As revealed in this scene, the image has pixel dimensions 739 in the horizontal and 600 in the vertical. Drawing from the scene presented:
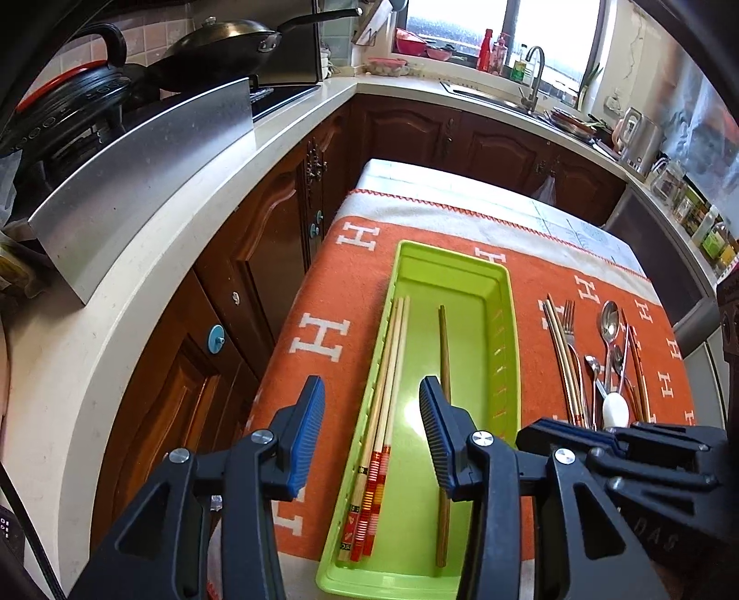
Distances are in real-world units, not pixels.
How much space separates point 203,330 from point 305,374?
0.487 ft

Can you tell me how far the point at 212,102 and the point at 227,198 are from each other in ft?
0.452

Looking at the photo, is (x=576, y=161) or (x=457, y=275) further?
(x=576, y=161)

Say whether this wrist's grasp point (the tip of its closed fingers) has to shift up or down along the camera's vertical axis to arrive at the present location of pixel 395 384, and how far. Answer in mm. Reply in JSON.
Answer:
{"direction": "down", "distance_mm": 23}

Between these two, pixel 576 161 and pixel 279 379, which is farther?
pixel 576 161

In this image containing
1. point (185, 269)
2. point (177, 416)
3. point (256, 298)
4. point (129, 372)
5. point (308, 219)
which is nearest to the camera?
point (129, 372)

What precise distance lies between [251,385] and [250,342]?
78 mm

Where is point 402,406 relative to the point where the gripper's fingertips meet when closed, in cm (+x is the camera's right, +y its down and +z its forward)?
(2.8, 4.0, 9.0)

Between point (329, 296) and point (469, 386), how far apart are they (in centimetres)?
16.0

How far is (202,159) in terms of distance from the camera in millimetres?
256

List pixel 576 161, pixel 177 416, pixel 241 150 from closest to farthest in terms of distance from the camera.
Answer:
pixel 177 416 → pixel 241 150 → pixel 576 161

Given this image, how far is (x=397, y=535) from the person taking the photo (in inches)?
6.31

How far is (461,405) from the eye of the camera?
0.740ft

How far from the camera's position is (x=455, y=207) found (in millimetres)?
406

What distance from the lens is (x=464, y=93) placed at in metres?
0.861

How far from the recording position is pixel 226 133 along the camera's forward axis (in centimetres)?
28.0

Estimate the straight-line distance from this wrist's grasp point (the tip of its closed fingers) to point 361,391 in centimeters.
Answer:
10.3

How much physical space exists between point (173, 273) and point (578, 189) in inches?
48.42

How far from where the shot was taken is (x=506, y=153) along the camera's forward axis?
78.7cm

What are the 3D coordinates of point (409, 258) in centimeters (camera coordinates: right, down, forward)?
(4.3, -5.7, 28.6)

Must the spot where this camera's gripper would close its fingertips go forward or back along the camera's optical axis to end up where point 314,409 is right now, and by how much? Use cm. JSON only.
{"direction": "back", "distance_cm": 3.0}

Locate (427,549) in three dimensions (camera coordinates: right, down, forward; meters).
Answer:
(0.043, 0.175, 0.153)

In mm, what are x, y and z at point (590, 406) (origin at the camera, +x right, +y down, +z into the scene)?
(245, 102, 229)

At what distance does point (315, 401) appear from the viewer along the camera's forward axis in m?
0.103

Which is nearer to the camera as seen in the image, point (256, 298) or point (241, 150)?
point (241, 150)

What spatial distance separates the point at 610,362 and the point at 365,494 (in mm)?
331

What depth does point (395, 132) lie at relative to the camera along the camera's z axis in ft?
2.632
